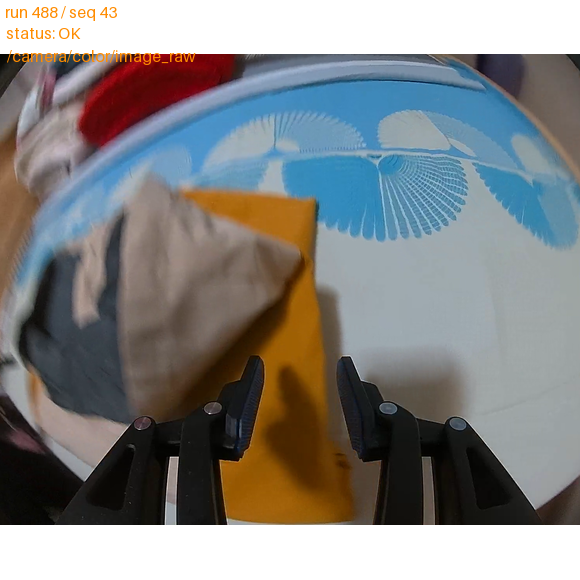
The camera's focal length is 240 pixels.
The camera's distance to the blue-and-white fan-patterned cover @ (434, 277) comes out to 210 mm.
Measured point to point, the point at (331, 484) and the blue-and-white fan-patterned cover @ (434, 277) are 217 mm apart.
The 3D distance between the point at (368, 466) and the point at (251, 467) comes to 104 mm.
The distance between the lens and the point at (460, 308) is 192 mm.
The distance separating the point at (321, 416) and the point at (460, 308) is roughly 166 mm.
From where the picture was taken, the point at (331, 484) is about 151 mm away.
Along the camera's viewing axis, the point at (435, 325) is 194 mm out.
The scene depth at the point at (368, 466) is 159 mm.
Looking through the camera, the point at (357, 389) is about 88 mm away.
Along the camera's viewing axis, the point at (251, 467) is 172 mm out.
